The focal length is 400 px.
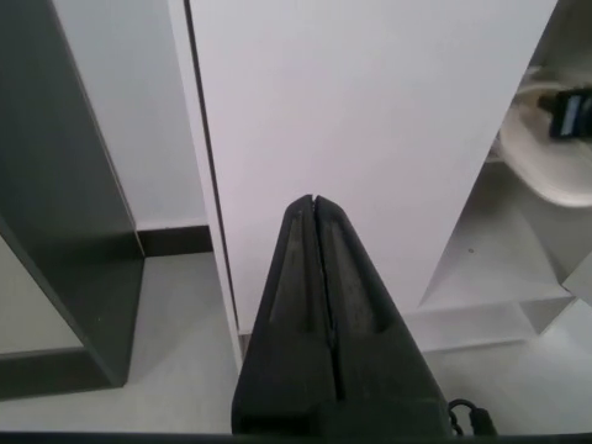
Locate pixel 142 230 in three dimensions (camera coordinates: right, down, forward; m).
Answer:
(-0.295, 0.015, 0.761)

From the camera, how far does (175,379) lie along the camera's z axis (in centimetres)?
64.2

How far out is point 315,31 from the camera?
0.274 meters

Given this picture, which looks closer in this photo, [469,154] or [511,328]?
[469,154]

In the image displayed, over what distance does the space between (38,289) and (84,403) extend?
0.280 meters

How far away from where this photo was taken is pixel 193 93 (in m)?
0.295

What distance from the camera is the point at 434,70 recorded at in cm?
30.9

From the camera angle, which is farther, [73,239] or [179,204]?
[179,204]

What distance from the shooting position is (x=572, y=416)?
0.635 meters

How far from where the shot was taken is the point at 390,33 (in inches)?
11.14

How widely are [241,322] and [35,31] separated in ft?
1.378

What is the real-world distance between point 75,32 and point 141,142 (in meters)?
0.177

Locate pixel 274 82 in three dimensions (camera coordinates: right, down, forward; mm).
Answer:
(-16, -103, 296)

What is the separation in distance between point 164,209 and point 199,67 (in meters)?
0.498

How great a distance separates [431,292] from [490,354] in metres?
0.206

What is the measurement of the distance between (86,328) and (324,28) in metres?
0.463

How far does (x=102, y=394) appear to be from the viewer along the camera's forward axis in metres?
0.619

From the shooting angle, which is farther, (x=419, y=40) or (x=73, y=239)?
(x=73, y=239)

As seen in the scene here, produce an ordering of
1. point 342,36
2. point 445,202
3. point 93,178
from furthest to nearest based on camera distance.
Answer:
point 93,178
point 445,202
point 342,36

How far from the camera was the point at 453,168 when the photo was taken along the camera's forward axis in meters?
0.386

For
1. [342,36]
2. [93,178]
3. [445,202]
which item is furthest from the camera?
[93,178]

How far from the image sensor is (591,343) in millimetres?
714

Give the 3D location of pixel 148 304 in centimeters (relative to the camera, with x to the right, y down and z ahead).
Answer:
(-27.4, 15.2, 73.5)
